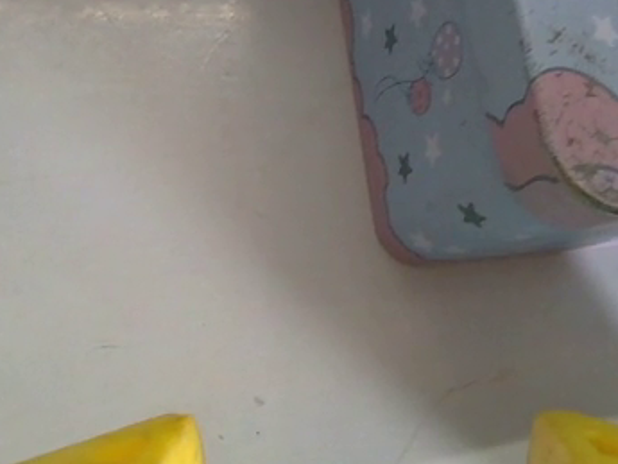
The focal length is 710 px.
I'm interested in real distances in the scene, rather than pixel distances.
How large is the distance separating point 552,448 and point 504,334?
0.105m

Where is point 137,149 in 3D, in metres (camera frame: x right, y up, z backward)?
(-0.039, 0.019, -0.164)

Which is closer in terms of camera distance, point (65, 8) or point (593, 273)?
point (65, 8)

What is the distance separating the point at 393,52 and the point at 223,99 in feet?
0.141

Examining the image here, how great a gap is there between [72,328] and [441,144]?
0.283 feet

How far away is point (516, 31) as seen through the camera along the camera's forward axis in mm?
114

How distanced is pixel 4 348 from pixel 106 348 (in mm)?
20

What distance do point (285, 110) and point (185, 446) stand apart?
0.106 metres

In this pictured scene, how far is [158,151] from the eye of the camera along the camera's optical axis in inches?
6.50

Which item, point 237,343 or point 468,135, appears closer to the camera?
point 468,135

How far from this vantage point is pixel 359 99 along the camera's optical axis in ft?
0.596

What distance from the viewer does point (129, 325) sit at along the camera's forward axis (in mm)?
156

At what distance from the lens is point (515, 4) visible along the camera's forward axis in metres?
0.114

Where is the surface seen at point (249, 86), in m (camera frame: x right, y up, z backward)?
(-0.015, 0.036, -0.175)

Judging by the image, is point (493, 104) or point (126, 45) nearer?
point (493, 104)

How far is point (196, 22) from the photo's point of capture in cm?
17.4

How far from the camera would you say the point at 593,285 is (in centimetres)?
19.8

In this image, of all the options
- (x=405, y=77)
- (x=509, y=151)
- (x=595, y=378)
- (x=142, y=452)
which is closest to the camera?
(x=142, y=452)

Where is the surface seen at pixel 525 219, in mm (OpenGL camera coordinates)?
(40, 2, -126)

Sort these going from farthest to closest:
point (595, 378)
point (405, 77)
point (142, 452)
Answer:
1. point (595, 378)
2. point (405, 77)
3. point (142, 452)

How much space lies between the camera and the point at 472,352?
0.595 ft

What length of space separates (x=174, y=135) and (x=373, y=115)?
4.8 centimetres

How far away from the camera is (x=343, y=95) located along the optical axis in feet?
0.602
